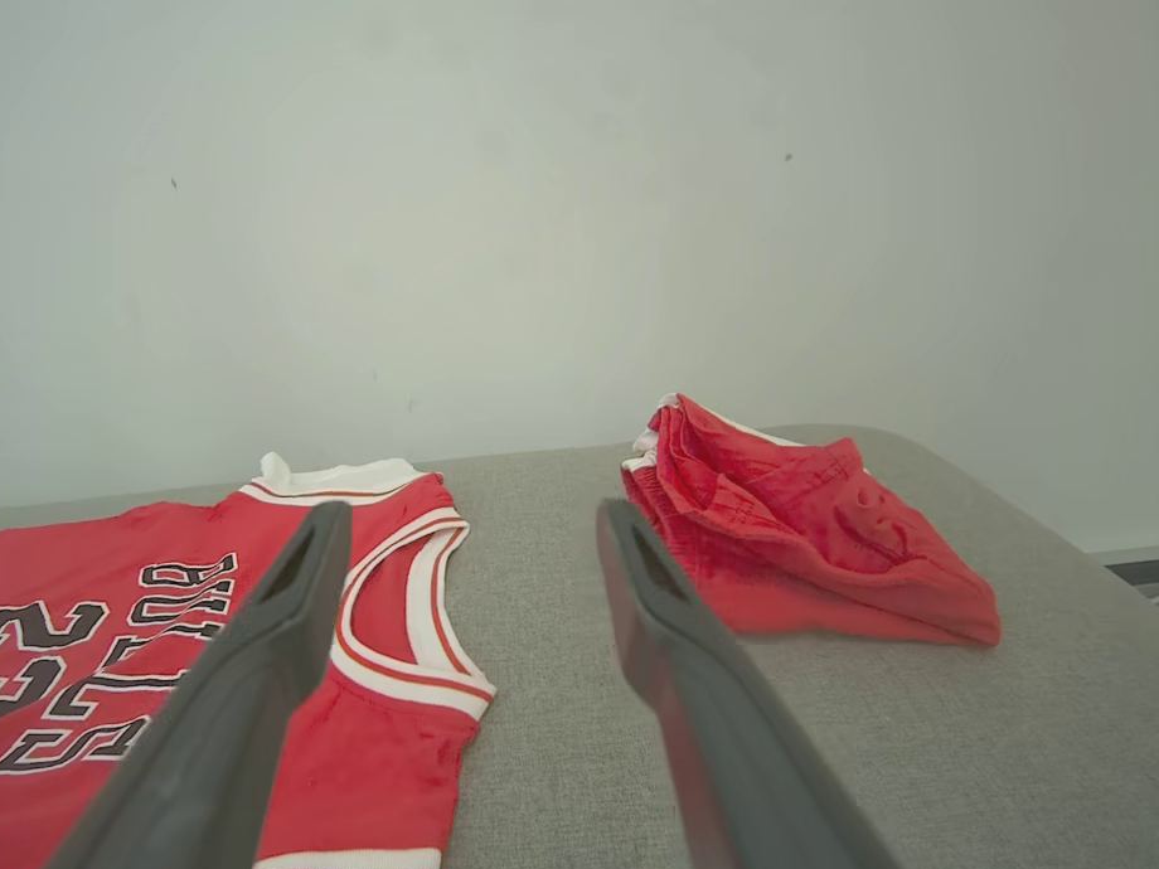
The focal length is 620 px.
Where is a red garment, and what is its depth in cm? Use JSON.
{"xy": [804, 549], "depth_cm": 27.0}
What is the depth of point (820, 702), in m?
0.254
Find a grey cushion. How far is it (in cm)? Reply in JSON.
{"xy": [1067, 763], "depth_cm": 22.4}
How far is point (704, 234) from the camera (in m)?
0.572
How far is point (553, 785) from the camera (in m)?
0.232
